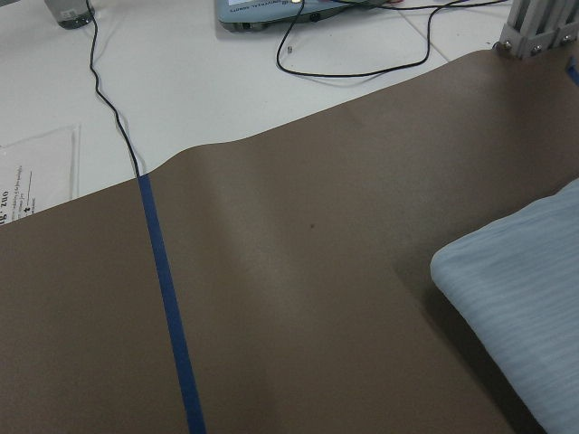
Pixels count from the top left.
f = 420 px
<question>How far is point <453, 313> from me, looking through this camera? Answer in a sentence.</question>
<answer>The depth of point <453, 313> is 280 mm.</answer>
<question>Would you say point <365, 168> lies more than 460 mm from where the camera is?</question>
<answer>no</answer>
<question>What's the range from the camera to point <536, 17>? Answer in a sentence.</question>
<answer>Point <536, 17> has a depth from the camera of 364 mm.</answer>
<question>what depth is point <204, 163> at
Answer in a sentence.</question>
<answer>The picture puts point <204, 163> at a depth of 379 mm.</answer>
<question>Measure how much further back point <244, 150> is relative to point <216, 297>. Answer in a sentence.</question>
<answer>The range offset of point <244, 150> beyond point <216, 297> is 77 mm.</answer>
